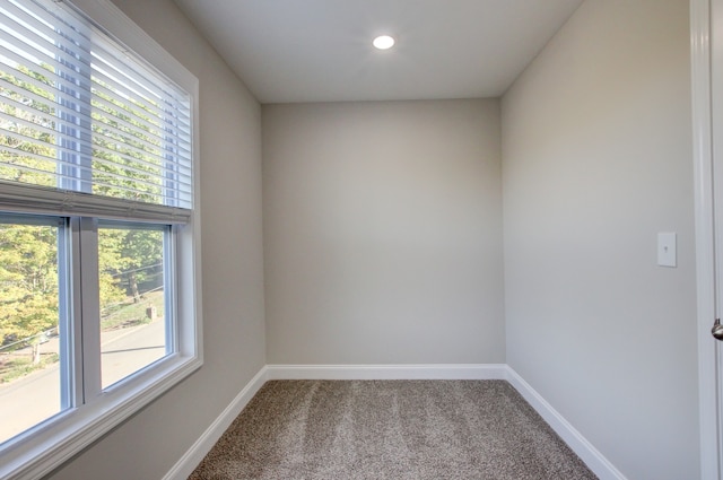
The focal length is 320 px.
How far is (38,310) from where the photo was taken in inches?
42.5

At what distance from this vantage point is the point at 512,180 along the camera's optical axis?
2.66 meters

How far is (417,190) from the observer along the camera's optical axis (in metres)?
2.88

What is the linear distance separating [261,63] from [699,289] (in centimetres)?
262

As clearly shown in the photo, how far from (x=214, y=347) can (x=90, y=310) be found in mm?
881

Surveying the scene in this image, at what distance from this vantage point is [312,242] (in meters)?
2.92

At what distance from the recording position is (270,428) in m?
2.16

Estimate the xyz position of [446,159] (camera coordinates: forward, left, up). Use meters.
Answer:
(2.87, -0.76, 0.71)

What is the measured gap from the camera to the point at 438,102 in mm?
2869

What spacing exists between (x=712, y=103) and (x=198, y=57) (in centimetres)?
234

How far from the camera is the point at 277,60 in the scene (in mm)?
2244

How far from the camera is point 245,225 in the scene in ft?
8.34

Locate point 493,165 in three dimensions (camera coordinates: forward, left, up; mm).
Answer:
(2854, -1161, 657)

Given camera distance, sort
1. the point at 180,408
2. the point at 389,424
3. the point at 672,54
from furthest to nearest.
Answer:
1. the point at 389,424
2. the point at 180,408
3. the point at 672,54

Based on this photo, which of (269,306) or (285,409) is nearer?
(285,409)

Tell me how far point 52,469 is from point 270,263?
78.3 inches

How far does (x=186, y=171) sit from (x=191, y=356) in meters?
1.02

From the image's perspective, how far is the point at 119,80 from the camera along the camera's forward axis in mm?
1354

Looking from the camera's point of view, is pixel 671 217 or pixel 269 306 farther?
pixel 269 306

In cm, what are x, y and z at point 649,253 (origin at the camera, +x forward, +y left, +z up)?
(135, -120, -6)

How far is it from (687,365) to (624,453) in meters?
0.62

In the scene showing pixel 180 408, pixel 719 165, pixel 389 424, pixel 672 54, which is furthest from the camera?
pixel 389 424

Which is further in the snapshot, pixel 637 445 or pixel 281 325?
pixel 281 325
